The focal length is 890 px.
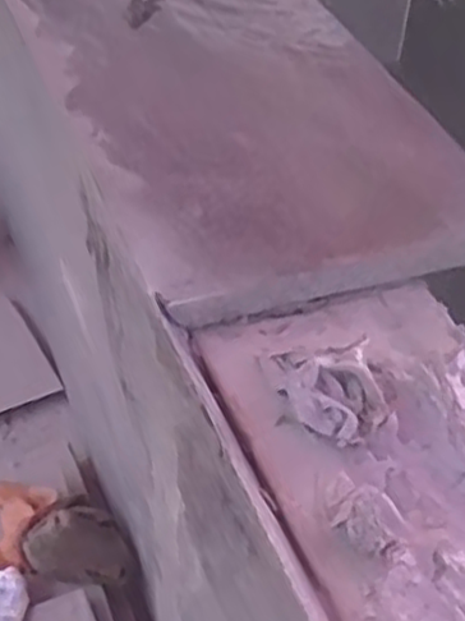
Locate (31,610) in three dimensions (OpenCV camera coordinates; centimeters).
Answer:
(-15.1, 22.5, 66.2)

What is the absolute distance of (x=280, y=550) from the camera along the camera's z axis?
0.330 meters

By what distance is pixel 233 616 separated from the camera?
455mm

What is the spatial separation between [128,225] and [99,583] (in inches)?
13.28

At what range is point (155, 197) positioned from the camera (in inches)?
19.57

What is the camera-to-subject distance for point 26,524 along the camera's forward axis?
691 millimetres

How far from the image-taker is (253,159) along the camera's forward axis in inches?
20.69

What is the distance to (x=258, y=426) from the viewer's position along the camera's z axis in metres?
0.405

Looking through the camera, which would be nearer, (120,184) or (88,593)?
(120,184)

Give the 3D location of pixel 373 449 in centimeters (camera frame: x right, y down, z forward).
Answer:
(6.2, 6.1, 38.9)

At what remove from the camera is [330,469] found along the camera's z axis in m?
0.378

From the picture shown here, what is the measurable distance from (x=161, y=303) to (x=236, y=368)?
1.89 inches

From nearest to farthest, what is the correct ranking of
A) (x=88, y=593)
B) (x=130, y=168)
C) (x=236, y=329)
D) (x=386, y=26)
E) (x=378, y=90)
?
(x=236, y=329) < (x=130, y=168) < (x=378, y=90) < (x=88, y=593) < (x=386, y=26)

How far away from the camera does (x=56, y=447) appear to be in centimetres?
88.9

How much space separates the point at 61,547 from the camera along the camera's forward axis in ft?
2.264

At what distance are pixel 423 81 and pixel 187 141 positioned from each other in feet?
2.346

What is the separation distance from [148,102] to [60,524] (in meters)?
0.329

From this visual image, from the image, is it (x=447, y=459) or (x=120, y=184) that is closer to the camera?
(x=447, y=459)

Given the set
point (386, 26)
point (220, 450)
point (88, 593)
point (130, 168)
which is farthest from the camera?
point (386, 26)

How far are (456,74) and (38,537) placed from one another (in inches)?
31.92

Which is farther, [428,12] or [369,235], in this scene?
[428,12]

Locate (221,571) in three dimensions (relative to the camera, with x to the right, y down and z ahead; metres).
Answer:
(-0.006, 0.131, 0.440)
